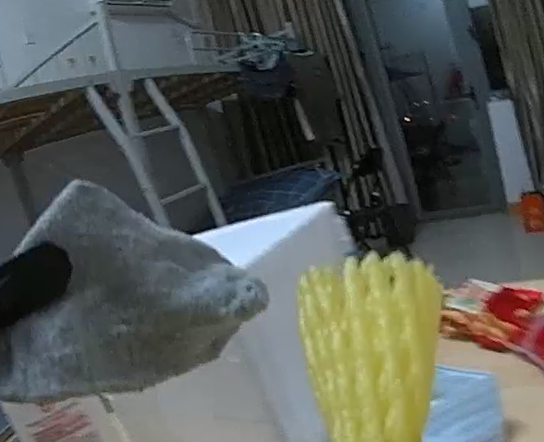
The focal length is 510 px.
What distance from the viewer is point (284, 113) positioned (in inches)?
161.31

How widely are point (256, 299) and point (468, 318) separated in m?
0.321

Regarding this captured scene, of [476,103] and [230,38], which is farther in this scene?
[230,38]

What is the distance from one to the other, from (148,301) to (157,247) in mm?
20

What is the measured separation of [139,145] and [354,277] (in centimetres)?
211.2

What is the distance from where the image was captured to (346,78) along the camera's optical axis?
3.769 meters

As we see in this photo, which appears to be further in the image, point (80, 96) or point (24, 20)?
point (24, 20)

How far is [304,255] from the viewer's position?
0.375 m

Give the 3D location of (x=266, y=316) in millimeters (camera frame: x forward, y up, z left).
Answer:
(319, -60, 4)

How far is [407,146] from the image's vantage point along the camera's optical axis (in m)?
3.904

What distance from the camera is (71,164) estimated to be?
9.848 feet

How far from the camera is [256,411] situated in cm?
30.9

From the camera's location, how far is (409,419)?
9.0 centimetres

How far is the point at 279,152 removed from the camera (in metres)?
4.200

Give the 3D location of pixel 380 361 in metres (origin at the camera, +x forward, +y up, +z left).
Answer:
(0.096, -0.028, -0.022)

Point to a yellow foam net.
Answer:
[371,375]

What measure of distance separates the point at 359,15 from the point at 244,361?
393.7 centimetres

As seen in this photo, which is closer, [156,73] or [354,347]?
[354,347]

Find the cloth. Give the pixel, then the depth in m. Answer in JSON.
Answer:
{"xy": [124, 299], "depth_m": 0.170}
